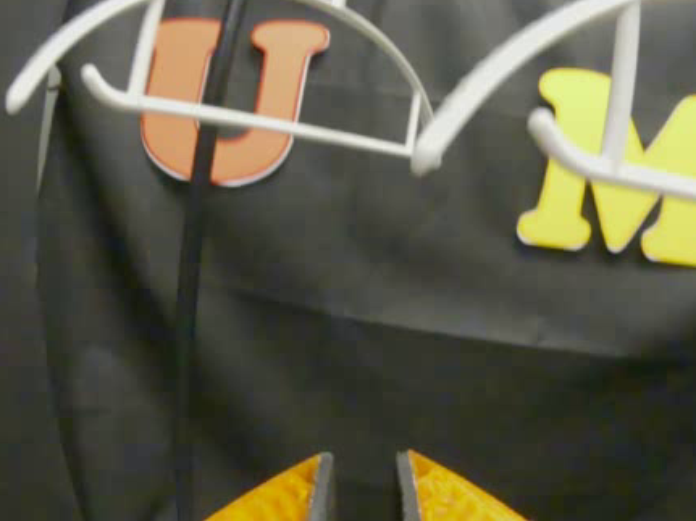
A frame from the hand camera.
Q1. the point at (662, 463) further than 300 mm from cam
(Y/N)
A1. Y.

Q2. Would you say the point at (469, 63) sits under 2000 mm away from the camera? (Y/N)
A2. Y.

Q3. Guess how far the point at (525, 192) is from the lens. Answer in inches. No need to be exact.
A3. Approx. 26 in.

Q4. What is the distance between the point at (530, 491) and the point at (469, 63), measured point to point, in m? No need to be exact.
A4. Approx. 0.78 m.

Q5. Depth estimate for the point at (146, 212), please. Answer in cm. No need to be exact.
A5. Approx. 77 cm.

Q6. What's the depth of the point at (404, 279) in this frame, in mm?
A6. Approx. 707 mm.

